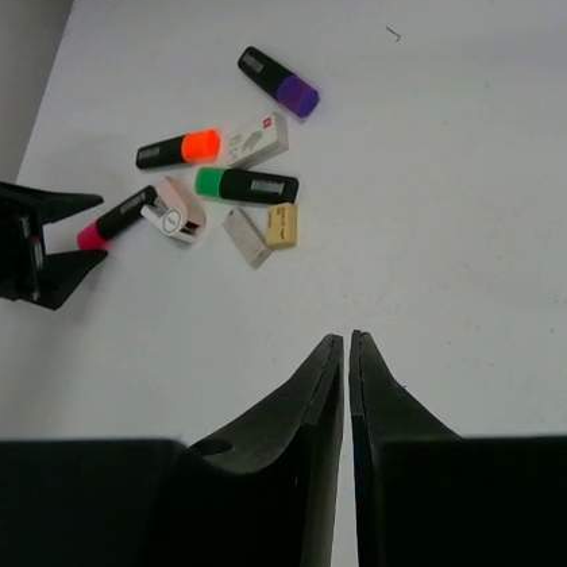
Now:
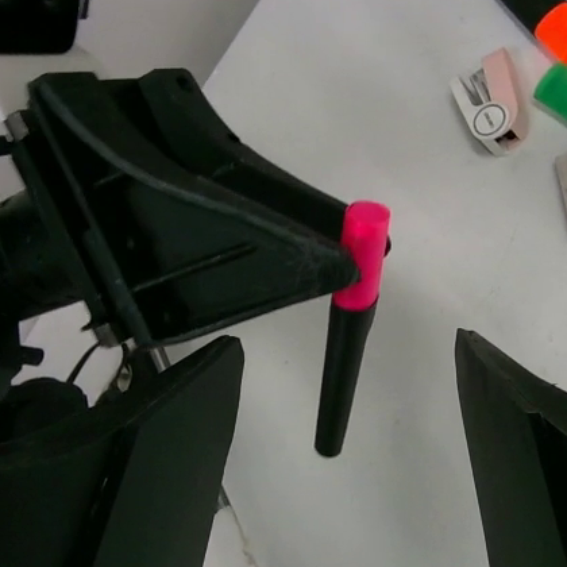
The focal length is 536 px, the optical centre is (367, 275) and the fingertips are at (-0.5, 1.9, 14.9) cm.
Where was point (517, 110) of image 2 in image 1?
[187, 207]
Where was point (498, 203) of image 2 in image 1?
[206, 271]
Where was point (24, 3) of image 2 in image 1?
out of view
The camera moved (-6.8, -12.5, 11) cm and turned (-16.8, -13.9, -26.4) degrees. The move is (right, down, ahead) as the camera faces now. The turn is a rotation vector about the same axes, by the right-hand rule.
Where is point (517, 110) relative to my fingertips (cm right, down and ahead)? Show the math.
Same point in image 1: (187, 207)
Lens distortion: small
Corrected for the turn = (187, 207) rotated by (16.8, 13.9, 26.4) degrees = (397, -2)
Parallax in x = 397 − 517 = -120 px
Pixels from centre = 397 − 367 = 30 px
Depth = (focal length × move right − pixels from centre × move ahead) ÷ parallax = (536 × (-6.8) − 30 × 11) ÷ (-120) = (-3644.8 − 330) ÷ (-120) = -3974.8 ÷ (-120) = 33.1 cm
Right of the camera ≈ 9.4 cm
Down from the camera ≈ -10.3 cm
From the fingertips = (right, down, depth) − fingertips = (9.4, -10.3, 33.1) − (-0.5, 1.9, 14.9) = (9.9, -12.2, 18.2) cm
Between the fingers? no
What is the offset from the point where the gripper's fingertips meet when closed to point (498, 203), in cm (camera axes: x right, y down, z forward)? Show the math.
Same point in image 1: (206, 271)
Lens distortion: small
Corrected for the turn = (206, 271) rotated by (16.8, 13.9, 26.4) degrees = (387, 72)
Parallax in y = 72 − 203 = -131 px
Pixels from centre = 72 − 275 = -203 px
Depth = (focal length × move down − pixels from centre × move ahead) ÷ parallax = (536 × (-12.5) − (-203) × 11) ÷ (-131) = (-6700 − (-2233)) ÷ (-131) = -4467 ÷ (-131) = 34.1 cm
Right of the camera = (x − centre x) × depth ÷ focal length = (498 − 367) × 34.1 ÷ 536 = 8.3 cm
Down from the camera = (y − centre y) × depth ÷ focal length = (203 − 275) × 34.1 ÷ 536 = -4.6 cm
From the fingertips = (right, down, depth) − fingertips = (8.3, -4.6, 34.1) − (-0.5, 1.9, 14.9) = (8.8, -6.5, 19.2) cm
Between the fingers? no
